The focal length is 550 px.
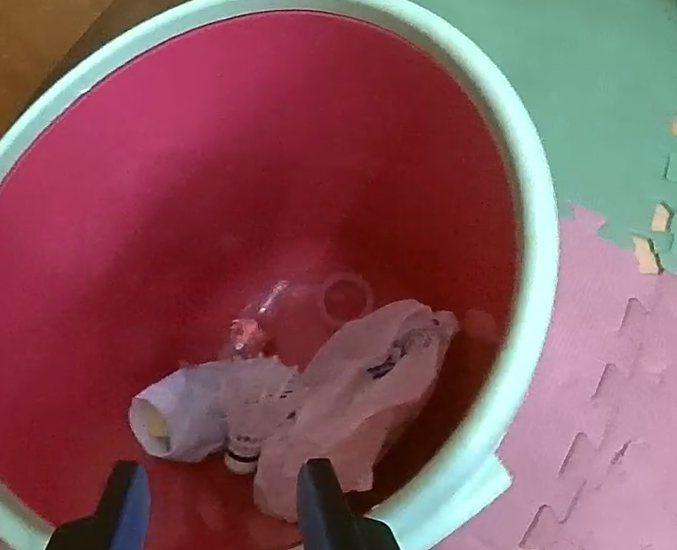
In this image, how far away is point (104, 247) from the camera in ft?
0.960

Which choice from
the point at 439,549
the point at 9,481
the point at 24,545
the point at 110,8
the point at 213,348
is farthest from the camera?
the point at 110,8

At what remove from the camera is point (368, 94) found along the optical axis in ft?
0.793

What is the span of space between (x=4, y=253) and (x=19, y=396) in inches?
2.75

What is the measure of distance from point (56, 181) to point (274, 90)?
120mm

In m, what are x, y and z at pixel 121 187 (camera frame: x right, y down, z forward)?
(-0.118, -0.050, 0.285)

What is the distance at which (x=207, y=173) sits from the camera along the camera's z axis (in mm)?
314

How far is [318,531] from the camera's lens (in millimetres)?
93

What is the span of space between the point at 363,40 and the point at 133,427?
241 mm

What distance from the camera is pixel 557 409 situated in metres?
0.372

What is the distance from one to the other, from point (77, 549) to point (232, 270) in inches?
12.72

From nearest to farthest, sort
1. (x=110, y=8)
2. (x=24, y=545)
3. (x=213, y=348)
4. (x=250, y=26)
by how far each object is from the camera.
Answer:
(x=24, y=545)
(x=250, y=26)
(x=213, y=348)
(x=110, y=8)

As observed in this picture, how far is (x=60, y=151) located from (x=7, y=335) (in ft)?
0.312

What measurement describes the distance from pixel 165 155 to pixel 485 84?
18.8 centimetres

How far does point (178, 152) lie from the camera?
29.3 centimetres

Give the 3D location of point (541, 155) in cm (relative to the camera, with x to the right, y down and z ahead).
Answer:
(6.4, -3.8, 16.1)

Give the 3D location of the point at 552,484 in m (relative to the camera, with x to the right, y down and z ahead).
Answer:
(0.159, 0.142, 0.351)

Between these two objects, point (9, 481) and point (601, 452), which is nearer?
point (9, 481)

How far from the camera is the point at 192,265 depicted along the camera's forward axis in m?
0.362

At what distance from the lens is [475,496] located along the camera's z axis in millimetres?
149

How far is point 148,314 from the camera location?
34.0cm

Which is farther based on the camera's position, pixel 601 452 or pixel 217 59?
pixel 601 452

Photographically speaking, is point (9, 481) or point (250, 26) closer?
point (9, 481)
